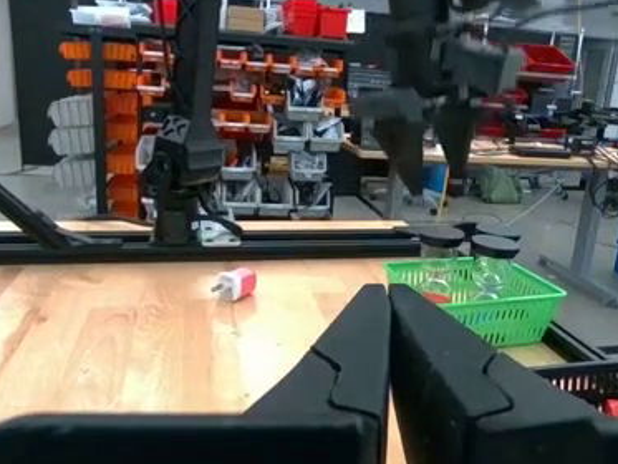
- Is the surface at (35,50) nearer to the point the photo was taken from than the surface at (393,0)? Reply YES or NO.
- NO
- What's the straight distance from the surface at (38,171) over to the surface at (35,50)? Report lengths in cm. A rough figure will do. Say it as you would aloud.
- eighty-three centimetres
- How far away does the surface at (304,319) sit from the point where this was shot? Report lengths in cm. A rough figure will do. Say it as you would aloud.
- fifty-six centimetres
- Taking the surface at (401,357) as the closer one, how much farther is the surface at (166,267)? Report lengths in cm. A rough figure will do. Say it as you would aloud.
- fifty-nine centimetres
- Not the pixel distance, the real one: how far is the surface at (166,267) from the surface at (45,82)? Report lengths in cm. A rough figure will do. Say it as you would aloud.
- three hundred sixty-three centimetres
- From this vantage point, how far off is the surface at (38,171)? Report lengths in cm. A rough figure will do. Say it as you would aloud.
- three hundred eighty-three centimetres
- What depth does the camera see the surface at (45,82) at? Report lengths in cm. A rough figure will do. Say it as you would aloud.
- three hundred seventy-three centimetres
